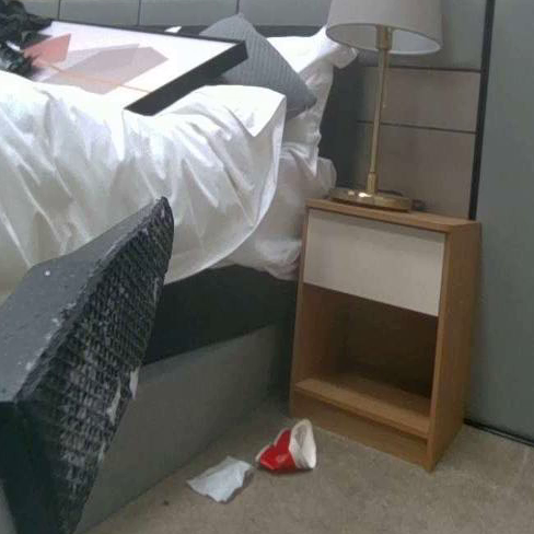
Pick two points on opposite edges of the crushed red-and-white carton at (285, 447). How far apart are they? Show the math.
Real size: about 11.9 cm
Edge pixels: (261, 451), (314, 443)
Size in the image = sqrt((314 - 261)^2 + (451 - 443)^2) = 54 px
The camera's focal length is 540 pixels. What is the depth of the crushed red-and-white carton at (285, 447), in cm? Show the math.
Depth = focal length * real size / size in the image = 540 * 11.9 / 54 = 119.0 cm
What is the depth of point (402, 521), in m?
1.056
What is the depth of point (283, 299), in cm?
141.0
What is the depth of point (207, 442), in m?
1.190
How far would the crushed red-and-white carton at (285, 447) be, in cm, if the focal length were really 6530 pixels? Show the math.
Depth = focal length * real size / size in the image = 6530 * 11.9 / 54 = 1439.0 cm
